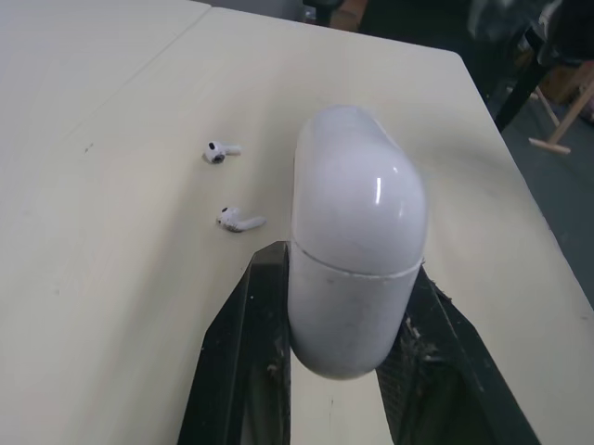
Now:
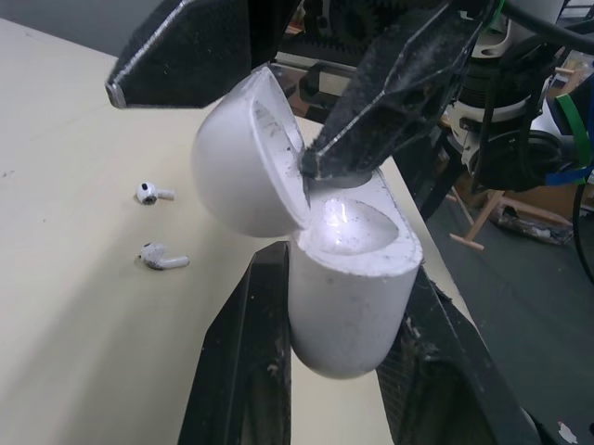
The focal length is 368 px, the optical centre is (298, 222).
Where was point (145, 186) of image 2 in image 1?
[212, 146]
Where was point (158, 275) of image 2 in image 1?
[237, 238]
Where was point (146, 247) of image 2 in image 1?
[224, 213]
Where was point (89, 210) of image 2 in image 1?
[164, 176]
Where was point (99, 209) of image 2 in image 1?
[173, 173]
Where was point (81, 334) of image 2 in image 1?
[179, 302]
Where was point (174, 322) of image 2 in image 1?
hidden
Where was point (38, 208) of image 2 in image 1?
[119, 179]
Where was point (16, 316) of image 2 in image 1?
[123, 289]
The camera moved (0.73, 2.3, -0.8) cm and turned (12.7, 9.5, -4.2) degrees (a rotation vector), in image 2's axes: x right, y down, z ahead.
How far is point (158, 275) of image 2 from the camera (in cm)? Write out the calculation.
Match in image 1: (237, 238)
Lens distortion: small
Without the rotation = (237, 238) rotated by (-12.7, -9.5, 4.2) degrees = (164, 317)
Shift in y = 317 - 275 = 42 px
Pixels from centre = 317 - 222 = 95 px
Depth = (focal length × move down - pixels from centre × move ahead) / shift = (368 × 2.3 - 95 × (-0.8)) / 42 = (846.4 - (-76)) / 42 = 922.4 / 42 = 22.0 cm
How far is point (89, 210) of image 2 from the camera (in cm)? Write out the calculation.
Match in image 1: (164, 176)
Lens distortion: small
Without the rotation = (164, 176) rotated by (-12.7, -9.5, 4.2) degrees = (92, 245)
Shift in y = 245 - 210 = 35 px
Pixels from centre = 245 - 222 = 23 px
Depth = (focal length × move down - pixels from centre × move ahead) / shift = (368 × 2.3 - 23 × (-0.8)) / 35 = (846.4 - (-18.4)) / 35 = 864.8 / 35 = 24.7 cm
